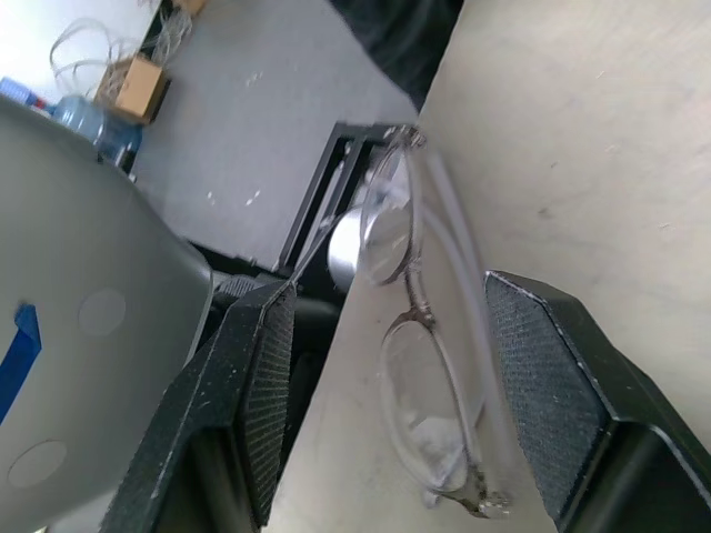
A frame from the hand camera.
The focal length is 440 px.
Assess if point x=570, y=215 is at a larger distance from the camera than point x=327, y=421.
no
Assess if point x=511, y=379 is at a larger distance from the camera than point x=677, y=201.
no
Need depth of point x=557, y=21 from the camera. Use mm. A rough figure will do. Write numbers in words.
one hundred fifty-nine millimetres
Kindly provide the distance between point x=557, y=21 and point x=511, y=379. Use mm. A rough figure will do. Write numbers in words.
one hundred forty millimetres
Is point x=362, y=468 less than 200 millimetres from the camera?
yes
